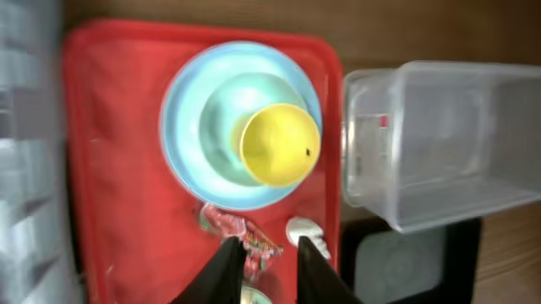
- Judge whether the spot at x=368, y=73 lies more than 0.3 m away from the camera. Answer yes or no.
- yes
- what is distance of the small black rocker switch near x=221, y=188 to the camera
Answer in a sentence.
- I can't see the small black rocker switch here.
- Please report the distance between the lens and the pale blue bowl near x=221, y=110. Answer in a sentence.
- It's roughly 0.312 m from the lens.
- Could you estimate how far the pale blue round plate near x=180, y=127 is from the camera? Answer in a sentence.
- The pale blue round plate near x=180, y=127 sits about 0.296 m away.
